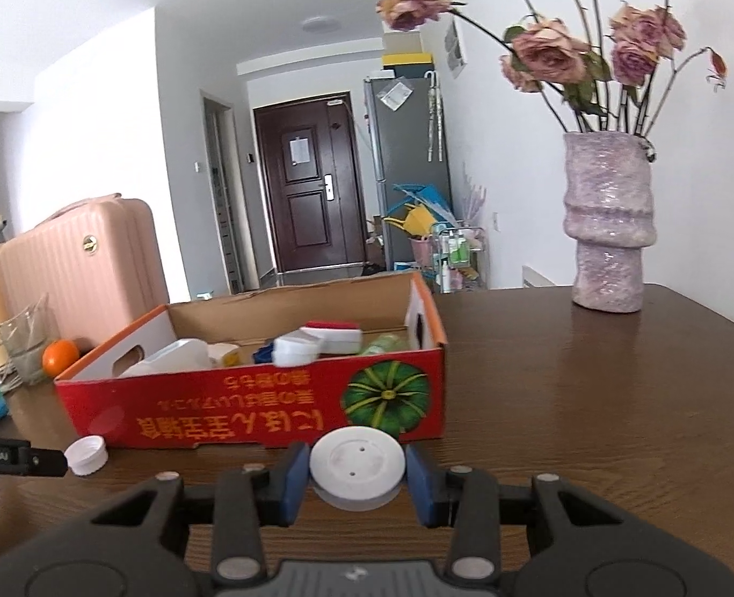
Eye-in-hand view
From where the picture was taken, the point at (137, 411) is about ten inches away.
Judging by eye, the purple flower vase at (609, 227) is seventeen inches from the camera.
Of the white round disc lid at (356, 474) and the point at (164, 507), the one in front from the camera's view is the point at (164, 507).
Checking the point at (612, 483) against the point at (246, 187), the one with less depth is the point at (612, 483).
The camera's distance to the point at (190, 189) comes out to one hundred fourteen inches.
The z-distance from the camera to the point at (684, 504) is six inches.
The camera depth at the point at (475, 250) is seventy-eight inches.
